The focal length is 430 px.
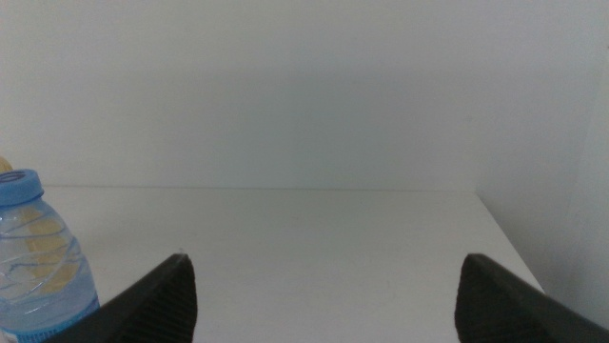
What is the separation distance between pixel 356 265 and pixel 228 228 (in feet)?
0.575

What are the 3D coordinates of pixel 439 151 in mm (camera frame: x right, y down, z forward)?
(198, -29, 634)

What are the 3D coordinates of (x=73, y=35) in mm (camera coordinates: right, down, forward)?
(-324, -189, 607)

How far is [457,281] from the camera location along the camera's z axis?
1.466 feet

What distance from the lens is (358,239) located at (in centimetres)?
52.2

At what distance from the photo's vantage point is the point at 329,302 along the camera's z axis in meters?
0.413

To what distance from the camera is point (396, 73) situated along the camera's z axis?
595mm

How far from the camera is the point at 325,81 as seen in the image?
0.606m

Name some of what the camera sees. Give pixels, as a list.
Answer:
- water bottle (38, 258)

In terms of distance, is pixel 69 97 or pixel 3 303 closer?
pixel 3 303

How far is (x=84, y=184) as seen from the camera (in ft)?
2.281

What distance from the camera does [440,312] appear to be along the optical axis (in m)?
0.404

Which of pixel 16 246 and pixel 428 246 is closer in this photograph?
pixel 16 246

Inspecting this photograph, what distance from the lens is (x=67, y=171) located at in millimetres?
690

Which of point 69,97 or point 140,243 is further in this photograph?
point 69,97

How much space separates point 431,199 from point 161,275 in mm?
571

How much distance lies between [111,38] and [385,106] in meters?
0.396

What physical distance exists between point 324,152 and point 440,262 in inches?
9.63
